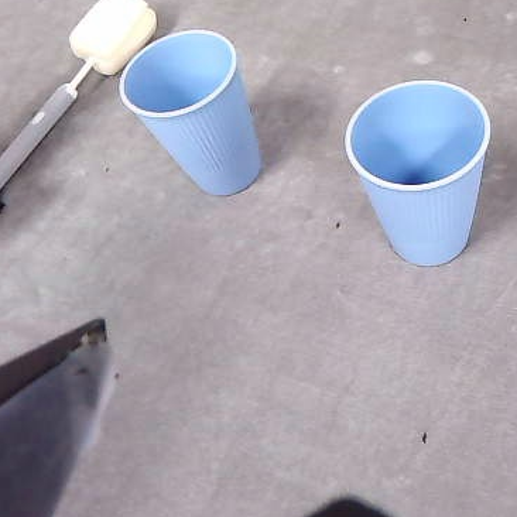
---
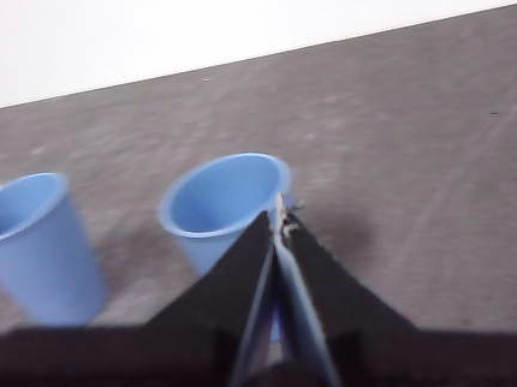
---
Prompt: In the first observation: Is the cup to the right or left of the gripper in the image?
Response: right

